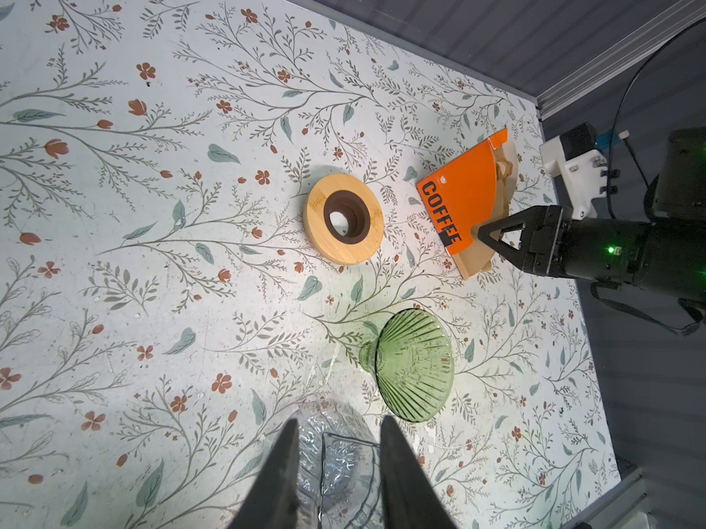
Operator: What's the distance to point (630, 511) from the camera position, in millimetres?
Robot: 550 millimetres
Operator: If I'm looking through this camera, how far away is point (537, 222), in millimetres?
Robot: 319 millimetres
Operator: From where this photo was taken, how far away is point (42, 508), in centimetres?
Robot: 19.6 centimetres
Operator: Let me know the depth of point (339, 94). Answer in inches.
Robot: 15.8 inches
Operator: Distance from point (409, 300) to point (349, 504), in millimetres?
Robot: 219 millimetres
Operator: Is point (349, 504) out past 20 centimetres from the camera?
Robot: Yes
